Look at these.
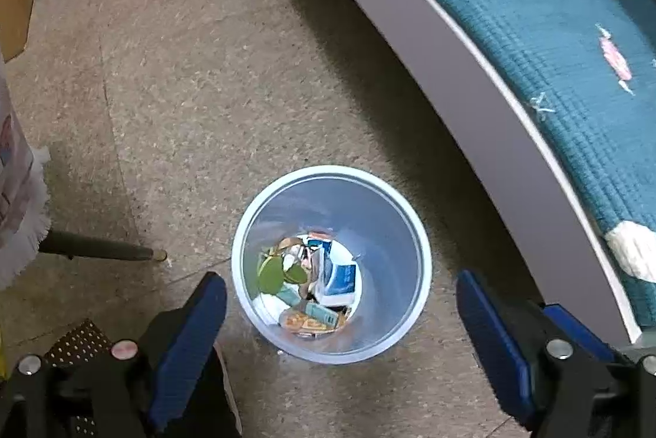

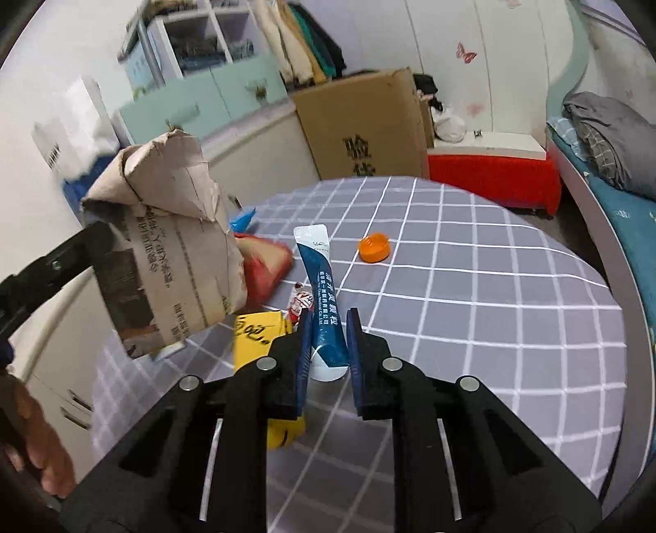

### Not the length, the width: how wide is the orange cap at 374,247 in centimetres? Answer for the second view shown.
3.1 centimetres

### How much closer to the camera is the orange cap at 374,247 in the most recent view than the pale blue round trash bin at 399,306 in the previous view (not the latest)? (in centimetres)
23.3 centimetres

